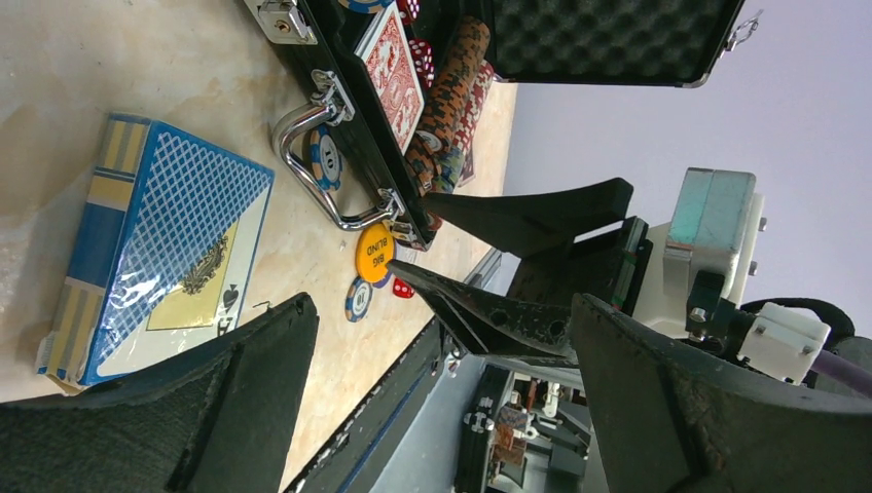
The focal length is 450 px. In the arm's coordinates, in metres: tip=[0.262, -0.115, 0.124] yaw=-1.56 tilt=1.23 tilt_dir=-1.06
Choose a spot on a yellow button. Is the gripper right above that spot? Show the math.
Yellow button: pixel (373, 254)
Spot straight below the gripper: (221, 257)
Gap right in the picture ≈ 0.162 m
Gap up in the picture ≈ -0.070 m
Picture right, in the arm's axes = (cos(yaw), sin(yaw)) = (cos(-1.56), sin(-1.56)) = (0.011, -1.000)
Picture up, in the arm's axes = (-sin(yaw), cos(yaw)) = (1.000, 0.011)
Move = gap right × picture right + gap up × picture up = 0.162 × (0.011, -1.000) + (-0.070) × (1.000, 0.011) = (-0.068, -0.163) m
New position = tip + move = (0.262, -0.115) + (-0.068, -0.163) = (0.194, -0.278) m
Distance to move = √((-0.068)² + (-0.163)²) = 0.177 m
Lined up (within 0.02 m)? 0.177 ≥ 0.02, so no
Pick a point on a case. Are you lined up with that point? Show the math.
Case: pixel (565, 41)
Spot straight below the gripper: (221, 257)
Gap right in the picture ≈ 0.354 m
Gap up in the picture ≈ 0.091 m
Picture right, in the arm's axes = (cos(yaw), sin(yaw)) = (cos(-1.56), sin(-1.56)) = (0.011, -1.000)
Picture up, in the arm's axes = (-sin(yaw), cos(yaw)) = (1.000, 0.011)
Move = gap right × picture right + gap up × picture up = 0.354 × (0.011, -1.000) + 0.091 × (1.000, 0.011) = (0.095, -0.353) m
New position = tip + move = (0.262, -0.115) + (0.095, -0.353) = (0.357, -0.468) m
Distance to move = √(0.095² + (-0.353)²) = 0.366 m
Lined up (within 0.02 m)? 0.366 ≥ 0.02, so no
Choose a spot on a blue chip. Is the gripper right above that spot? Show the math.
Blue chip: pixel (358, 300)
Spot straight below the gripper: (221, 257)
Gap right in the picture ≈ 0.143 m
Gap up in the picture ≈ -0.103 m
Picture right, in the arm's axes = (cos(yaw), sin(yaw)) = (cos(-1.56), sin(-1.56)) = (0.011, -1.000)
Picture up, in the arm's axes = (-sin(yaw), cos(yaw)) = (1.000, 0.011)
Move = gap right × picture right + gap up × picture up = 0.143 × (0.011, -1.000) + (-0.103) × (1.000, 0.011) = (-0.101, -0.144) m
New position = tip + move = (0.262, -0.115) + (-0.101, -0.144) = (0.161, -0.259) m
Distance to move = √((-0.101)² + (-0.144)²) = 0.176 m
Lined up (within 0.02 m)? 0.176 ≥ 0.02, so no
